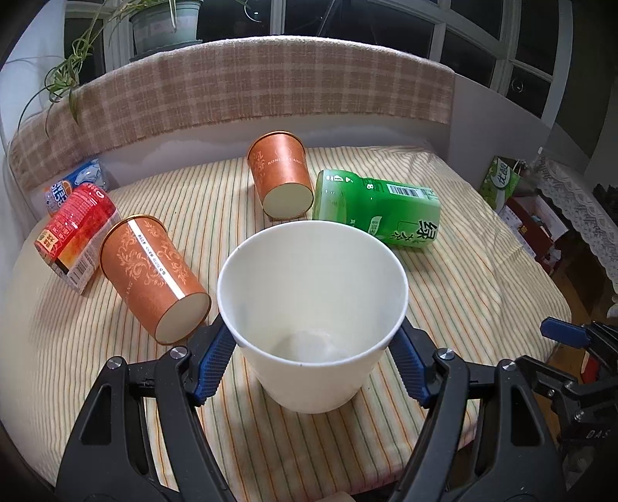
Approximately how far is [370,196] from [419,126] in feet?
1.11

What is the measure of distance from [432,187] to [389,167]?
0.07 meters

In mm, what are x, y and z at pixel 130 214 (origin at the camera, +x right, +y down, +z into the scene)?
(-232, -38, 242)

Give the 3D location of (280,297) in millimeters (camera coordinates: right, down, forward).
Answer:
(-17, 30, 131)

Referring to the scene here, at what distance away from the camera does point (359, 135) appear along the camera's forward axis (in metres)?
0.39

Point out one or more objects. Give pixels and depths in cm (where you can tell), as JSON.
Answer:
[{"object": "red packet", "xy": [73, 234]}, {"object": "blue-and-white packet", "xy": [83, 179]}, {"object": "potted plant", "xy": [167, 24]}, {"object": "green bottle", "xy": [381, 209], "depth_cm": 19.2}, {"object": "orange paper cup", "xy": [154, 277], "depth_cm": 12.4}, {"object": "white cup", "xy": [313, 304], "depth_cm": 14.1}]

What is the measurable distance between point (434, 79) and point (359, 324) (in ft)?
1.48

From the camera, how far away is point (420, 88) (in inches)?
13.08

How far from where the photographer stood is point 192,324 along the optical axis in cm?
15.0

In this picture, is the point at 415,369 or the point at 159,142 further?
the point at 159,142

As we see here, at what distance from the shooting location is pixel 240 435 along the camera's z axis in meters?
0.11

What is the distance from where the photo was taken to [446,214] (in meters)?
0.27

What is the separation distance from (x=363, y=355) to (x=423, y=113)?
46.1 centimetres

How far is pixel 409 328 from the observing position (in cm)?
8.9

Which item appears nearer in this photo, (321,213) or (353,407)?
(353,407)

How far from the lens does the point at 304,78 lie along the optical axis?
289 mm

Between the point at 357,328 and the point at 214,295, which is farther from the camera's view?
the point at 214,295

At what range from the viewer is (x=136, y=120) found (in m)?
0.25
